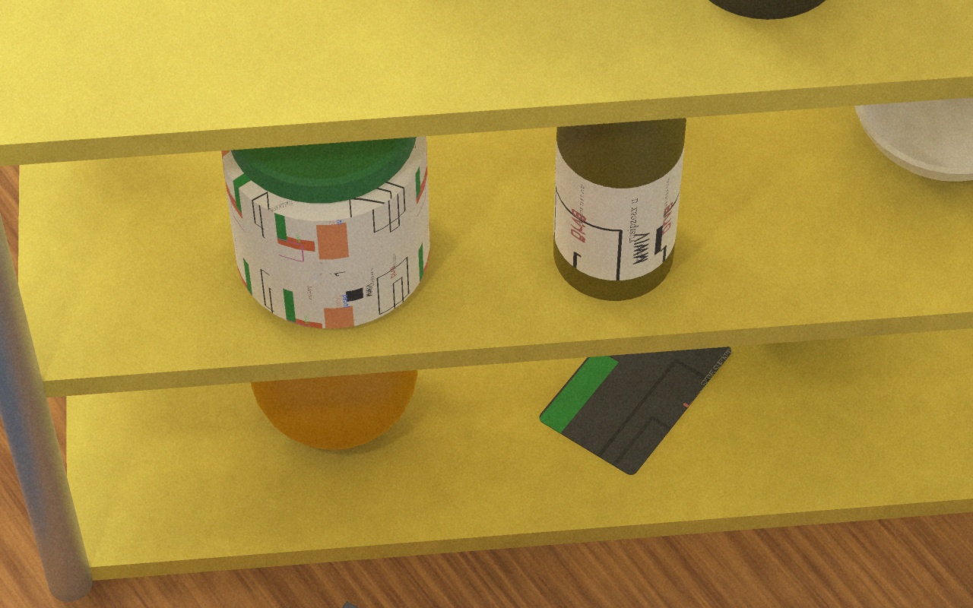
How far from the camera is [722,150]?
1181mm

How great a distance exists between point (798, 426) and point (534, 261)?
0.20m

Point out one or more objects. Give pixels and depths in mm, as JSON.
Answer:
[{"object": "bottle", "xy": [617, 205], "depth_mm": 1082}]

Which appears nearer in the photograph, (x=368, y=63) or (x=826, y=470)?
(x=368, y=63)

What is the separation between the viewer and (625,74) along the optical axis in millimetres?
1004

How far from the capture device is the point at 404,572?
1.26 m

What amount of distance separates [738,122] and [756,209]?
1.83 inches

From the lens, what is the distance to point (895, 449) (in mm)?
1279

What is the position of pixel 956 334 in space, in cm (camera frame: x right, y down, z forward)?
(22.4, 1.4, 131.5)

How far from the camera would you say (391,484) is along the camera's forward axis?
1.27m

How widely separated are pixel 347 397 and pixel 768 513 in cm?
20.0

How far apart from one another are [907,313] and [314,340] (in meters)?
0.24

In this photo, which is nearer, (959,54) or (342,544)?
(959,54)

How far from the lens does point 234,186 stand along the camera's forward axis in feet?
3.52

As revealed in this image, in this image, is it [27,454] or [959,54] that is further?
[27,454]

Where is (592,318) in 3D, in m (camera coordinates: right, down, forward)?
(0.043, 0.006, 1.132)

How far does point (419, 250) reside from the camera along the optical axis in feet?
3.67

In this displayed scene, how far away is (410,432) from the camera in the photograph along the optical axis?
1285 millimetres
